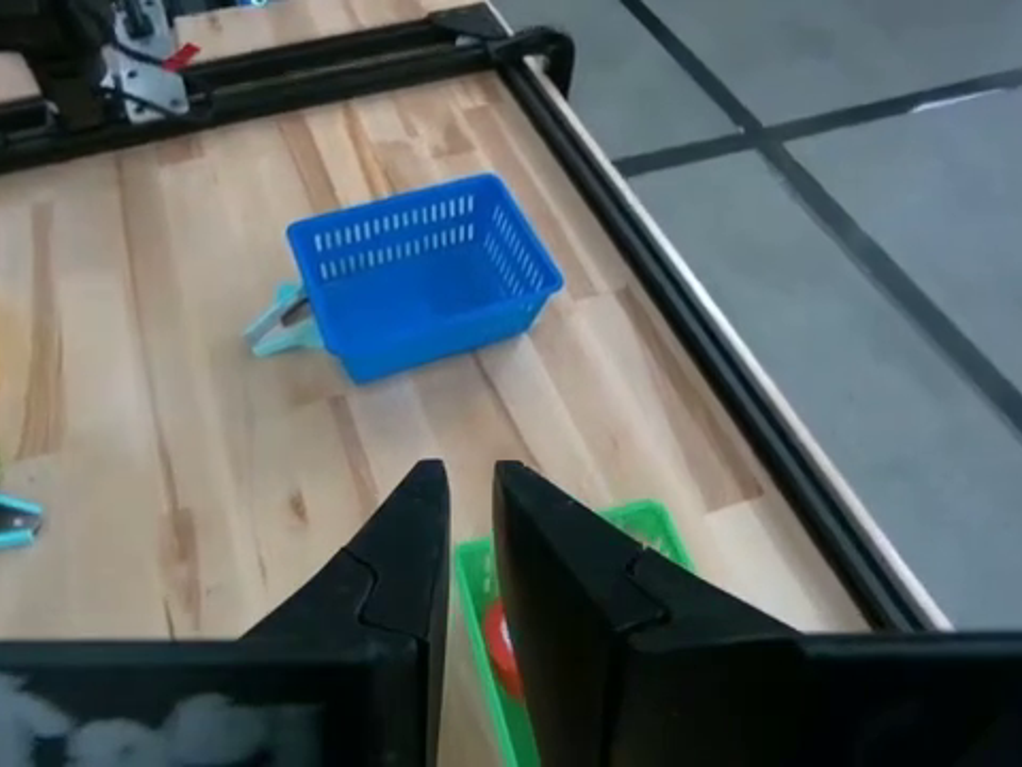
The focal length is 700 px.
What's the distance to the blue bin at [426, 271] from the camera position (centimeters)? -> 51.5
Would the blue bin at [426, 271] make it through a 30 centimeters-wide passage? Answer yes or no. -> Yes.
